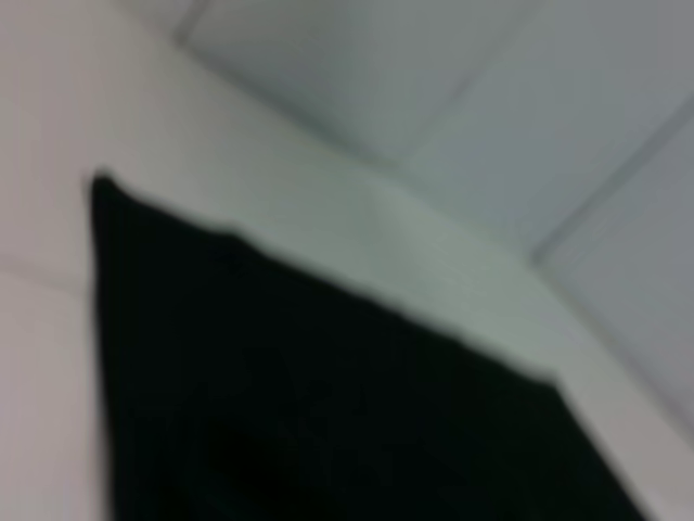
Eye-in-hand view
**Question:** Pick the farther one: point column 591, row 216 or point column 496, row 272. Format: JSON
**Answer:** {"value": "point column 591, row 216"}

**Question:** What's the straight distance from point column 64, row 59 over to point column 442, row 22? I need it in mm. Roughly is fine. Format: JSON
**Answer:** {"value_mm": 542}

**Question:** distance from camera to point column 64, row 59? I need it in mm. Roughly is fine. Format: JSON
**Answer:** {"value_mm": 544}

